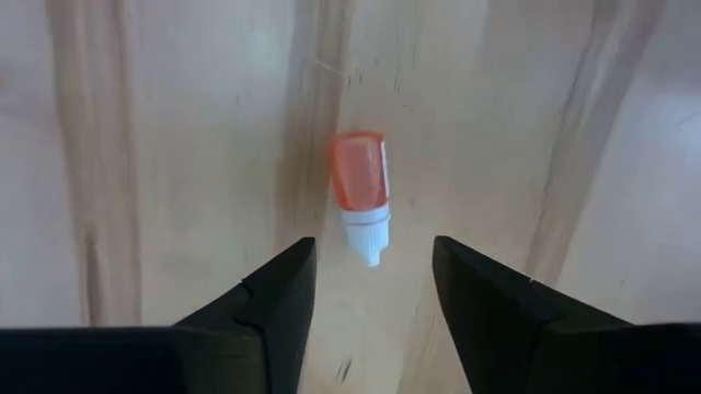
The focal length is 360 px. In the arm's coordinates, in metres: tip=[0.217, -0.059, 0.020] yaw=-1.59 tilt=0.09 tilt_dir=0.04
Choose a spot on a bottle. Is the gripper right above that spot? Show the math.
Bottle: at (358, 157)
Where the gripper would land: (379, 233)
Error right in the picture ≈ -0.008 m
Error up in the picture ≈ 0.027 m
Picture right, in the arm's axes = (cos(yaw), sin(yaw)) = (cos(-1.59), sin(-1.59)) = (-0.019, -1.000)
Picture up, in the arm's axes = (-sin(yaw), cos(yaw)) = (1.000, -0.019)
Move = error right × picture right + error up × picture up = -0.008 × (-0.019, -1.000) + 0.027 × (1.000, -0.019) = (0.027, 0.007) m
Goal = tip + move = (0.217, -0.059) + (0.027, 0.007) = (0.244, -0.052) m
Distance to move = √(0.027² + 0.007²) = 0.028 m
Lined up (within 0.02 m)? 0.028 ≥ 0.02, so no
